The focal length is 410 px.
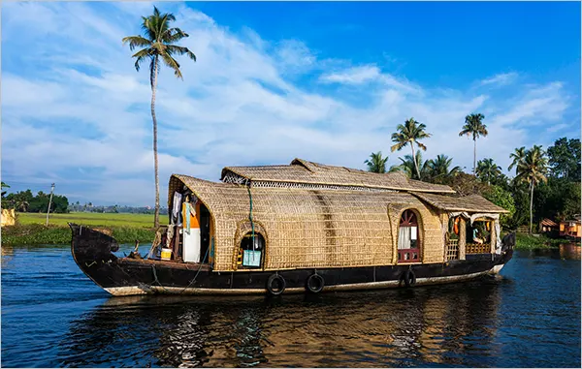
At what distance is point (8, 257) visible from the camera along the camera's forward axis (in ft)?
61.0

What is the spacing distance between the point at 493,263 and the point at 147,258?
12.9 meters

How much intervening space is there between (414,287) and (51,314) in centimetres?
1086

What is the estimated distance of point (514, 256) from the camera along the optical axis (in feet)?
87.3

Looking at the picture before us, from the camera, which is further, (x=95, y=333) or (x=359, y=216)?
(x=359, y=216)

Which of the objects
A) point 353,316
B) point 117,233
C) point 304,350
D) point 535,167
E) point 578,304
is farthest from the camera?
point 535,167

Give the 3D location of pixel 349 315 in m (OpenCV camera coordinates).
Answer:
(1.49, 3.33, 10.43)

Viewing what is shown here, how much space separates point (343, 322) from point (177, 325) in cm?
388

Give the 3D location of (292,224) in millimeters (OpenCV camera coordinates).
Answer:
(42, 1146, 11812)

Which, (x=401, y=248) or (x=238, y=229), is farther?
(x=401, y=248)

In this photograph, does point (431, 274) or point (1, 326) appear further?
point (431, 274)

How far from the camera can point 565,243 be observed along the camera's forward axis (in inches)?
1480

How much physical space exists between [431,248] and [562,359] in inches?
238

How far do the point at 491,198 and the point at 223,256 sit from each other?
28.9 metres

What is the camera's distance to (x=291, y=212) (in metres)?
12.0

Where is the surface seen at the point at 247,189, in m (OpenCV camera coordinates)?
(-1.30, 0.15, 12.33)

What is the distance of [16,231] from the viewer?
26.4m

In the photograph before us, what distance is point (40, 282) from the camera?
42.6ft

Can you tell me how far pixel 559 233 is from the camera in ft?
138

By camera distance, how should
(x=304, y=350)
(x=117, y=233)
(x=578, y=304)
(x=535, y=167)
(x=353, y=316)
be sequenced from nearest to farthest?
(x=304, y=350) → (x=353, y=316) → (x=578, y=304) → (x=117, y=233) → (x=535, y=167)

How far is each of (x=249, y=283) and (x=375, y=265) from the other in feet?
13.3

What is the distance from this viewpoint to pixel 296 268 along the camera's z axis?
11.9 m

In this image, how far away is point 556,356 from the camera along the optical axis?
8.09m
